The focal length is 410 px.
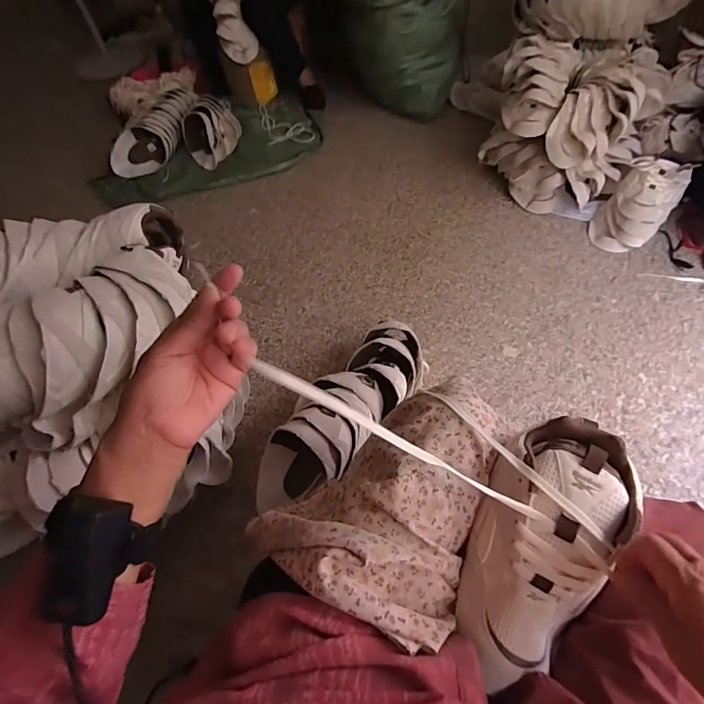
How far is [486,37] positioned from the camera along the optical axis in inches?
66.81

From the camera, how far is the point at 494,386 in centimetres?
92.8

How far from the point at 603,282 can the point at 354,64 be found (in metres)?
1.21

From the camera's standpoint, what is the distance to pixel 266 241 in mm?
1250

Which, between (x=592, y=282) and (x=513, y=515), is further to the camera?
(x=592, y=282)

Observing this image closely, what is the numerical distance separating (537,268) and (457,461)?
886mm

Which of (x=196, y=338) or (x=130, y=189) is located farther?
(x=130, y=189)

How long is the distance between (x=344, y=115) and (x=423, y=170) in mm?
475

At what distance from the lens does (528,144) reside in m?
1.18

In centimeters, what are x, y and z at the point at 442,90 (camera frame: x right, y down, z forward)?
(34.4, -99.6, 155.7)

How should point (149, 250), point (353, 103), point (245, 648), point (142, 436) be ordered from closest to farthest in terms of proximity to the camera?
point (142, 436), point (245, 648), point (149, 250), point (353, 103)

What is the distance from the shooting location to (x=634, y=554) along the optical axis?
0.991 feet

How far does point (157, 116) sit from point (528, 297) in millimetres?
1451

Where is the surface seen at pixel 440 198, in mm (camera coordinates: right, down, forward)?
(286, -494, 1316)

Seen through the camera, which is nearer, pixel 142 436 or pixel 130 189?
pixel 142 436

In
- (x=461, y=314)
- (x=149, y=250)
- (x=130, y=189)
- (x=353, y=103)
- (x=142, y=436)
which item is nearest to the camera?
(x=142, y=436)

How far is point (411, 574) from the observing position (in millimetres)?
354

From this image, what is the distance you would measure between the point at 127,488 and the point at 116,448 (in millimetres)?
29

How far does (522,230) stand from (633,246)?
290mm

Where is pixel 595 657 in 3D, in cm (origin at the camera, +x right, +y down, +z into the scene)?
(19.4, 24.3, 32.5)

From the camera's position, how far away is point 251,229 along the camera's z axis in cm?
128.0

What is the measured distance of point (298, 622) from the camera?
13.37 inches

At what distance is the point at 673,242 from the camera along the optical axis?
3.725 ft
